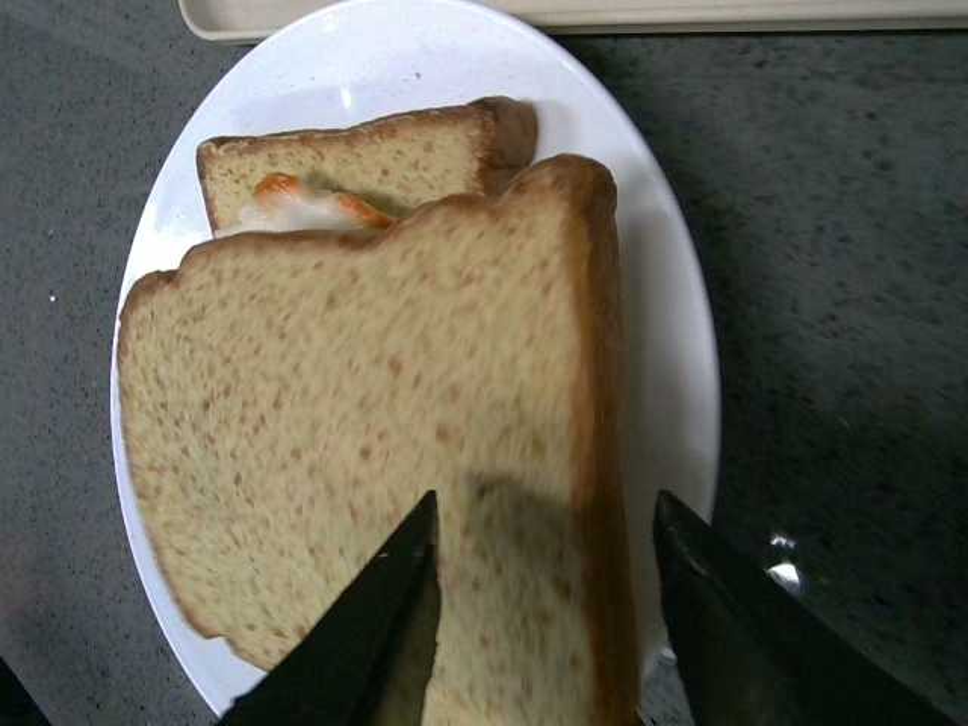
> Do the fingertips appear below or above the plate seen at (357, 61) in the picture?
below
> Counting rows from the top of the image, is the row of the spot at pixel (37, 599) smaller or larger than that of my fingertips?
larger
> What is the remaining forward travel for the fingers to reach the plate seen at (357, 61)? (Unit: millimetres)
109
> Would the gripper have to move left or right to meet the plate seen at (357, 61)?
left
